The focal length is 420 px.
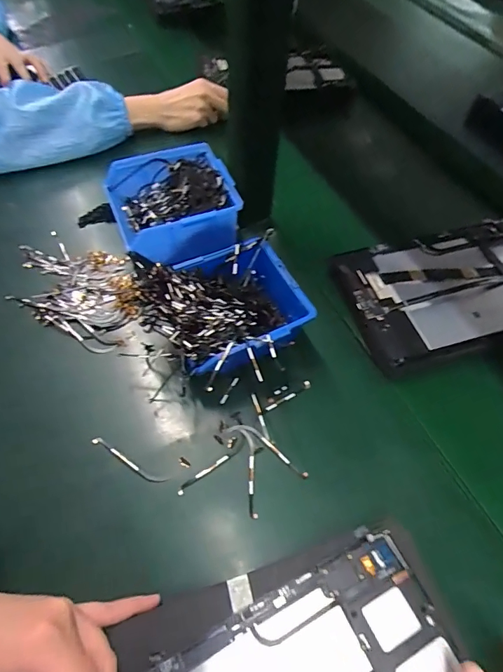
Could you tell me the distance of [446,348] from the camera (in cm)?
41.8

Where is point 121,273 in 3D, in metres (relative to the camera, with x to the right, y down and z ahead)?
(-0.147, -0.071, 0.471)

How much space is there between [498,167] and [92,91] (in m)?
0.641

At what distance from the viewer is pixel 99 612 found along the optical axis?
28.3 cm

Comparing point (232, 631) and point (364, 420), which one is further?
point (364, 420)

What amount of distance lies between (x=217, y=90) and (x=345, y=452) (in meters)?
0.507

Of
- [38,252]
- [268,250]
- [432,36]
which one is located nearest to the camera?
[268,250]

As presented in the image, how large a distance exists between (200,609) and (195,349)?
0.197 m

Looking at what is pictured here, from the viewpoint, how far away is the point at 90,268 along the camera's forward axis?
47.6 cm

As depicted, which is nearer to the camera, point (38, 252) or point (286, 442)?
point (286, 442)

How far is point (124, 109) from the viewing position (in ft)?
1.915

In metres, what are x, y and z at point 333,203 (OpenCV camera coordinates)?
(0.114, -0.184, 0.577)

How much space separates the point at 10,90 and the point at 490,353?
66.0 centimetres

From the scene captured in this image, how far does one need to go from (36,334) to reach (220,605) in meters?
0.307

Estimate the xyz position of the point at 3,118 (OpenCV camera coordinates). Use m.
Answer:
(-0.316, -0.276, 0.532)

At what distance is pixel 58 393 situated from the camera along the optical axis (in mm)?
398

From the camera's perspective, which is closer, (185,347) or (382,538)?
(382,538)

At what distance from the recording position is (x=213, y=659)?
27.6 centimetres

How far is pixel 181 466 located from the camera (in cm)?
36.5

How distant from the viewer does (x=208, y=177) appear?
46.2 cm

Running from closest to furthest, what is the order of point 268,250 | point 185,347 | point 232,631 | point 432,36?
point 232,631
point 185,347
point 268,250
point 432,36

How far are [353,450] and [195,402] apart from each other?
155 mm

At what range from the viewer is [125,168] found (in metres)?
0.490
